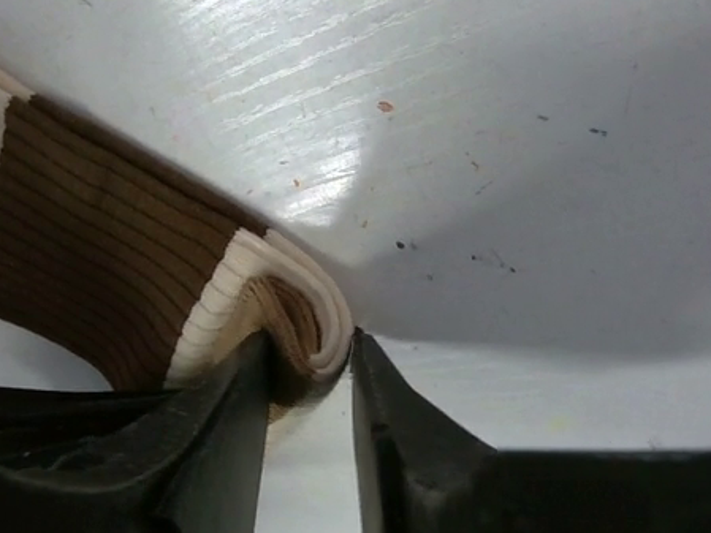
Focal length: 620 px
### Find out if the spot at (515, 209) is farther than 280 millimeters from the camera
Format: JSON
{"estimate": false}

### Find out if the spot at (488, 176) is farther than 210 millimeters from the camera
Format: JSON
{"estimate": false}

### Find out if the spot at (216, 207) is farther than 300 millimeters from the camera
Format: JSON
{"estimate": false}

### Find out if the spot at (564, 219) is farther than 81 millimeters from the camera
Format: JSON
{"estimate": true}

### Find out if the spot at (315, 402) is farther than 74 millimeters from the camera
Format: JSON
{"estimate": true}

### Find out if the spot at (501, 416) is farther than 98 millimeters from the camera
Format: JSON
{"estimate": true}

